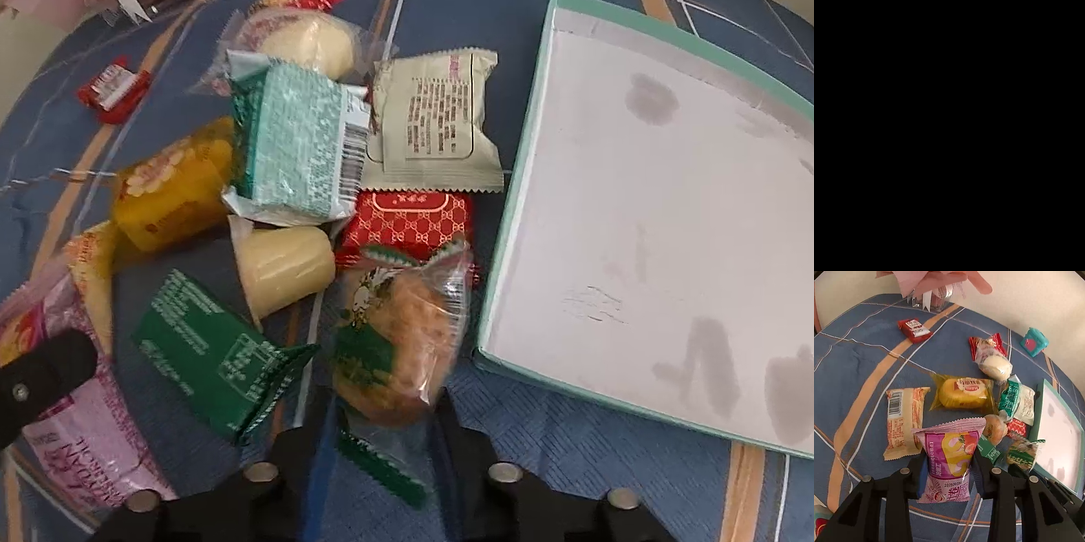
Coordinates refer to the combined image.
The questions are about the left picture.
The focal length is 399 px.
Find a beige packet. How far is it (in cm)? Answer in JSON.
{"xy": [435, 122], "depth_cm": 15.5}
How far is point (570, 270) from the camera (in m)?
0.149
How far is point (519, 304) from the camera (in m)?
0.149
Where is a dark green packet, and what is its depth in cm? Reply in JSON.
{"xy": [215, 355], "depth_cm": 14.1}
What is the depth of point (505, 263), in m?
0.145
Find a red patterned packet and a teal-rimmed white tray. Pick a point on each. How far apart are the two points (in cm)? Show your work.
Red patterned packet: pixel (409, 225), depth ≈ 15.9 cm
Teal-rimmed white tray: pixel (687, 238), depth ≈ 14.2 cm
Offset across the image ≈ 13.1 cm
Depth offset = 15.9 - 14.2 = 1.7 cm
Straight-line distance = √(offset across the image² + depth offset²) = √(13.1² + 1.7²) = 13.2 cm
